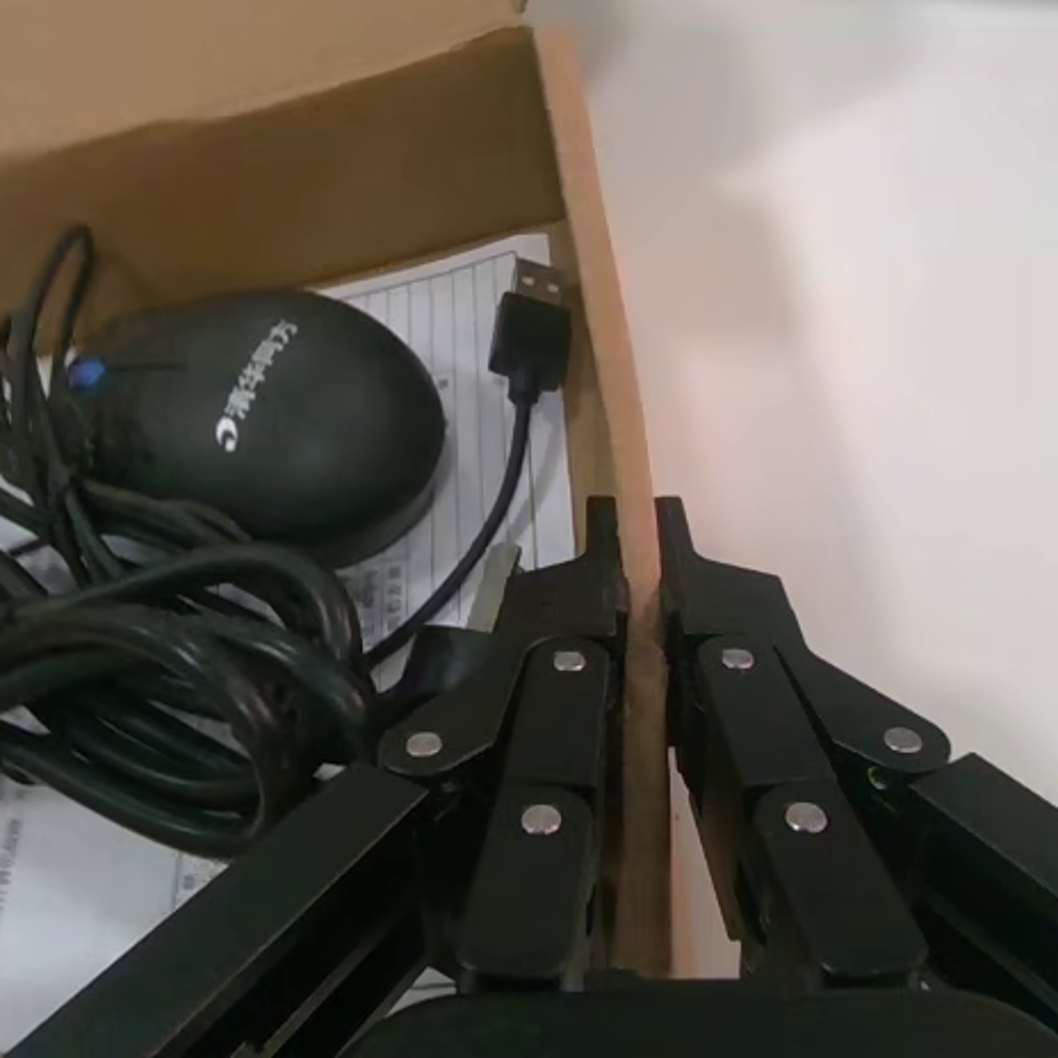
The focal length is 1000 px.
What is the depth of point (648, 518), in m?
0.145
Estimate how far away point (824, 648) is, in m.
0.195
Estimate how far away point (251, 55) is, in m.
0.216
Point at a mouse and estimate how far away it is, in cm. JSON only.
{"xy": [261, 420], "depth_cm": 18.8}
